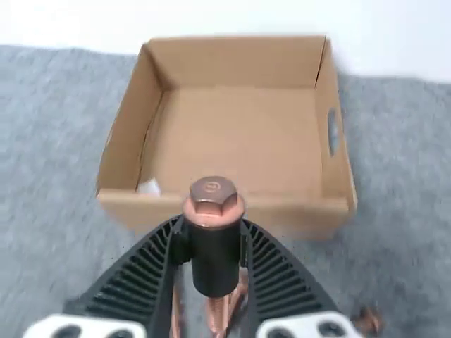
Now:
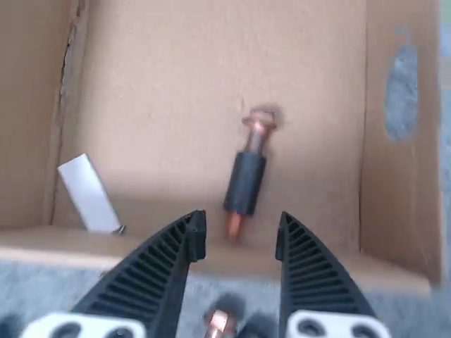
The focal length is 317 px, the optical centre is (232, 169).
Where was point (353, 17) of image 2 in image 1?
[307, 110]
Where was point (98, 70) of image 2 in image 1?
[161, 145]
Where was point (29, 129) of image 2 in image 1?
[125, 170]
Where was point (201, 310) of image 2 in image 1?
hidden
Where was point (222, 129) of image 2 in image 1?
[234, 171]
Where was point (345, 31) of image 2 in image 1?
[303, 117]
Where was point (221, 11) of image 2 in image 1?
[231, 112]
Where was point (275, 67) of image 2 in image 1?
[264, 137]
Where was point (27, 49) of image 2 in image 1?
[128, 130]
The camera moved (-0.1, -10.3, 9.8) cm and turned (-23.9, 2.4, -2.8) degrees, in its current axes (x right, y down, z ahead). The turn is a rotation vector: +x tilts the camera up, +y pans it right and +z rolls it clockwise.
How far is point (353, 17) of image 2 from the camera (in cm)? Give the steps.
Same point in image 1: (307, 110)
Lens distortion: small
With the camera's turn undone = (307, 110) rotated by (23.9, -2.4, 2.8) degrees = (313, -42)
Parallax in y = -42 − 17 = -59 px
Pixels from centre = -42 − 169 = -211 px
Depth = (focal length × move down − pixels from centre × move ahead) / parallax = (317 × (-10.3) − (-211) × 9.8) / (-59) = (-3265.1 − (-2067.8)) / (-59) = -1197.3 / (-59) = 20.3 cm
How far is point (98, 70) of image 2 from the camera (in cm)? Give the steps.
Same point in image 1: (161, 145)
Lens distortion: small
With the camera's turn undone = (161, 145) rotated by (23.9, -2.4, 2.8) degrees = (141, -7)
Parallax in y = -7 − 70 = -77 px
Pixels from centre = -7 − 169 = -176 px
Depth = (focal length × move down − pixels from centre × move ahead) / parallax = (317 × (-10.3) − (-176) × 9.8) / (-77) = (-3265.1 − (-1724.8)) / (-77) = -1540.3 / (-77) = 20.0 cm
